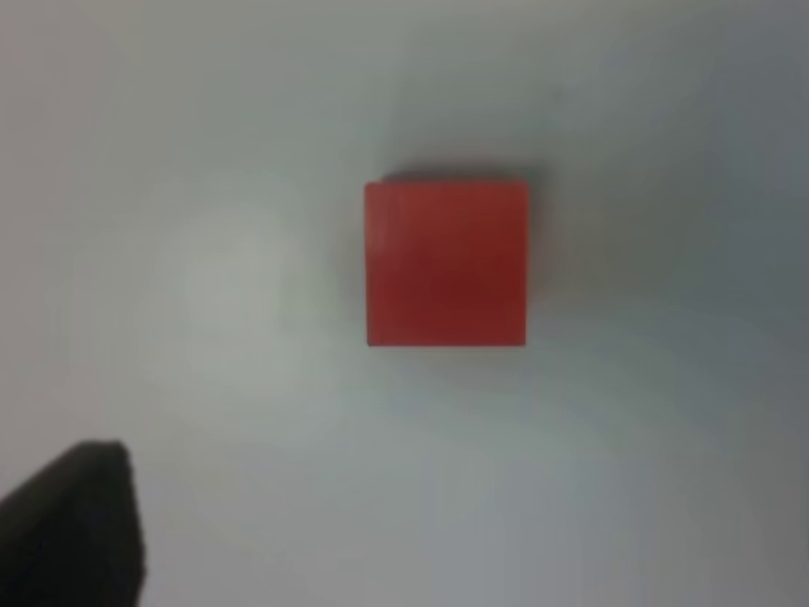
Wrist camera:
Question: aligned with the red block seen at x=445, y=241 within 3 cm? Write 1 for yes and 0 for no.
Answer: 1

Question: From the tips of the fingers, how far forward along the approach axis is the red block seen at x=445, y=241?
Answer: That'd be 4.3 in.

